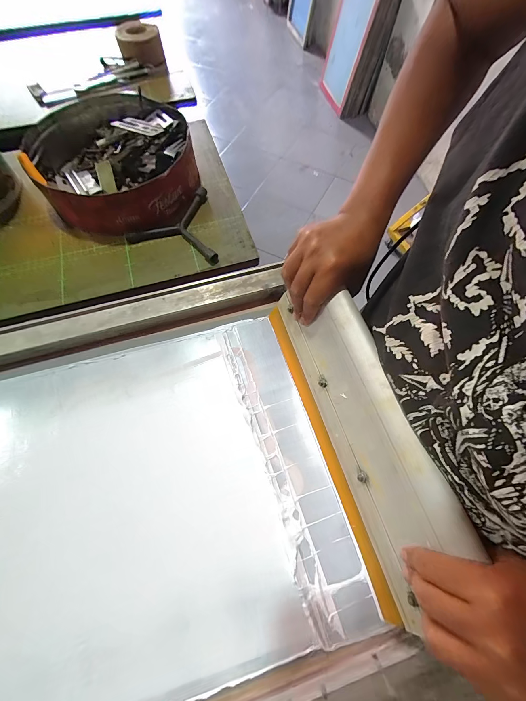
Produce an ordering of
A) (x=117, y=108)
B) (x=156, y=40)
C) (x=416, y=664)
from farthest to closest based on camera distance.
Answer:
(x=156, y=40)
(x=117, y=108)
(x=416, y=664)

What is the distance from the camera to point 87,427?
348mm

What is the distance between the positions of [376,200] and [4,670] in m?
0.575

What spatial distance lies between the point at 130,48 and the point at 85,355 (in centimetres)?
79.7

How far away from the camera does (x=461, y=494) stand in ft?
0.709

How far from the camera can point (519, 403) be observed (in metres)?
0.181

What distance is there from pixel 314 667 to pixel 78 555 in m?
0.254

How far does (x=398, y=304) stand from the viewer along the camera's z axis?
24.7 centimetres

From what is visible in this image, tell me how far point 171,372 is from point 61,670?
0.292 meters

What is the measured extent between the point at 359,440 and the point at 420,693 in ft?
0.664

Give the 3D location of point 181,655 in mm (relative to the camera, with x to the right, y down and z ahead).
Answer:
(-75, 278, 262)

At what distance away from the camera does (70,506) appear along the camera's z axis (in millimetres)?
319

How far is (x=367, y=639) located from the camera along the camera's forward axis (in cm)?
27.2

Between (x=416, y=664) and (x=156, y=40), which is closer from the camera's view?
(x=416, y=664)

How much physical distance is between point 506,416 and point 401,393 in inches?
2.67

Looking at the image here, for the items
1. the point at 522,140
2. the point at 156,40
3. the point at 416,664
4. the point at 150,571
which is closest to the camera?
the point at 522,140

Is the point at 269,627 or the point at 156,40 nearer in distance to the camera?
the point at 269,627

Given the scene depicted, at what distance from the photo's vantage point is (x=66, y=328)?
372mm

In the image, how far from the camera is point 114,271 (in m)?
0.442

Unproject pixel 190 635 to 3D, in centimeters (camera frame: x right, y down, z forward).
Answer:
(-6.8, 26.6, 26.8)

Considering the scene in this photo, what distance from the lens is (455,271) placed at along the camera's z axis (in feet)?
0.627

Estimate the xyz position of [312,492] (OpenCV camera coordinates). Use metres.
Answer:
(0.055, 0.159, 0.322)

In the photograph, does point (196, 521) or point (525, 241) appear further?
point (196, 521)
